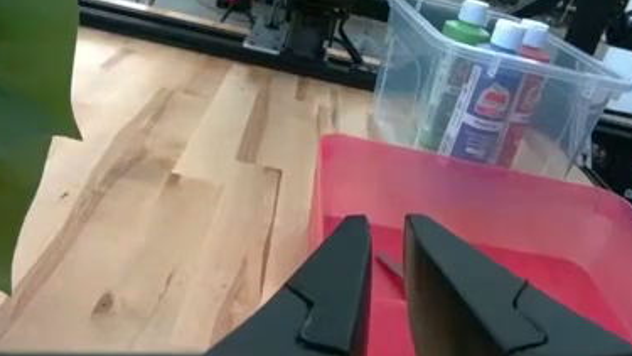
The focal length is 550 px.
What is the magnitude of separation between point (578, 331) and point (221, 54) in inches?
27.63

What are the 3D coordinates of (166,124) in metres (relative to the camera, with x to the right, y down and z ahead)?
(-0.139, -0.051, 0.513)

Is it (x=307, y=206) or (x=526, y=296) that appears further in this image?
(x=307, y=206)

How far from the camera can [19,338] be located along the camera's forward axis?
0.27 meters

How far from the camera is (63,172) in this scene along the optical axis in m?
0.41

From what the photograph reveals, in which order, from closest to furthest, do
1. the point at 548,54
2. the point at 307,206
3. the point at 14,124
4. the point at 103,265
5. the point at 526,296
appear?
the point at 526,296 → the point at 14,124 → the point at 103,265 → the point at 307,206 → the point at 548,54

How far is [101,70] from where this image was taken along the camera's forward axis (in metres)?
0.59

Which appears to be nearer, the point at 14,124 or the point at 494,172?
the point at 14,124

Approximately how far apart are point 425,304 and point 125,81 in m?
0.55

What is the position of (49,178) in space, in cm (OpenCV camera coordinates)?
(-18.9, -0.1, 39.5)

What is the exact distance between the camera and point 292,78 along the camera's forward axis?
2.333 feet

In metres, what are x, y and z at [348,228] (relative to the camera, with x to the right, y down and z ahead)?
(0.006, 0.009, 0.100)

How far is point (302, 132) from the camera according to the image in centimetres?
57.0

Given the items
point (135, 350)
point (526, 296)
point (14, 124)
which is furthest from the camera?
point (135, 350)

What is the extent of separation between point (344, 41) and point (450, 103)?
36.9cm

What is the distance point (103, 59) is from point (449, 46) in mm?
404

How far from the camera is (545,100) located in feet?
1.45

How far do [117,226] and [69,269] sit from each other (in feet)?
0.16

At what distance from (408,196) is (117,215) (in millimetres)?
217

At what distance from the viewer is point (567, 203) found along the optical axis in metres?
0.44

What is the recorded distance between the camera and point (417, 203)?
439mm

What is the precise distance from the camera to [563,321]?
2.55 inches

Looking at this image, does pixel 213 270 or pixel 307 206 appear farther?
pixel 307 206
